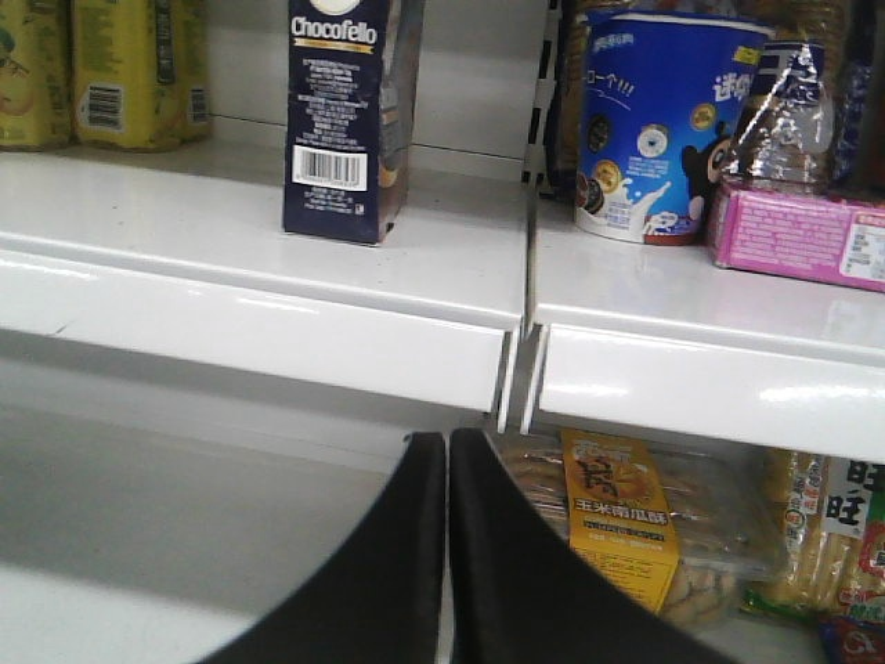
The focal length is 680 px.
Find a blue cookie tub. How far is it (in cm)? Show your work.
Position in the image: (663, 125)
Endpoints: (582, 117), (732, 136)
Apparent size = sqrt((732 - 582)^2 + (136 - 117)^2) = 151 px
Actual size: about 7.5 cm
Depth = focal length * actual size / apparent size = 680 * 7.5 / 151 = 33.8 cm
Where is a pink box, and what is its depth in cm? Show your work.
Position in the image: (802, 228)
Endpoints: (794, 277), (806, 195)
Apparent size = sqrt((806 - 794)^2 + (277 - 195)^2) = 83 px
Actual size: about 3.6 cm
Depth = focal length * actual size / apparent size = 680 * 3.6 / 83 = 29.5 cm
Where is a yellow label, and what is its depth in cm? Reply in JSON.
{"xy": [622, 519], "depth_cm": 48.0}
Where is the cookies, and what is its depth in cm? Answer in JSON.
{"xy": [343, 116], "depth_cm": 27.5}
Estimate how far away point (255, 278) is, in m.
0.24
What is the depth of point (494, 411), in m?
0.23
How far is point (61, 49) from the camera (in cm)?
43.1
